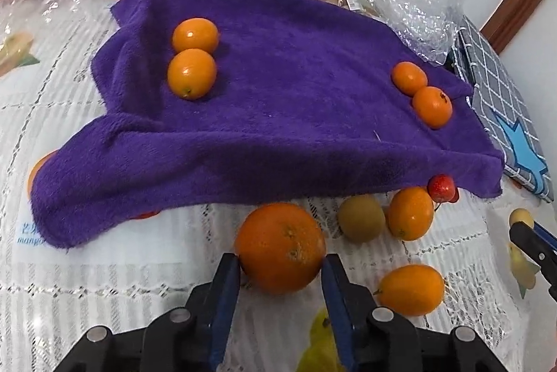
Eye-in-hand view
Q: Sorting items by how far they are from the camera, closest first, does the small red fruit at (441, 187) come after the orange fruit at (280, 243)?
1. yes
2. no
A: 1.
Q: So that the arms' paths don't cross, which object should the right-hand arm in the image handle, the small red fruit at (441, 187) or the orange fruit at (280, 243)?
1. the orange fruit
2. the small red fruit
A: 2.
